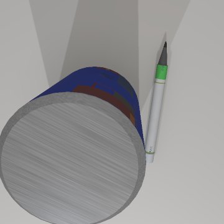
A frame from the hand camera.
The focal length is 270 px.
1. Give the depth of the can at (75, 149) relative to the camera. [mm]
130 mm
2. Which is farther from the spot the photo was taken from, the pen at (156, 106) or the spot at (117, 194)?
the pen at (156, 106)
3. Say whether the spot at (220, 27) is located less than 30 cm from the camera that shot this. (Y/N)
Y
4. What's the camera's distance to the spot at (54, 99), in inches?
4.9 in
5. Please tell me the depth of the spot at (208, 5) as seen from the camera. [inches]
8.2 in
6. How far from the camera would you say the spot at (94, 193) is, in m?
0.136 m
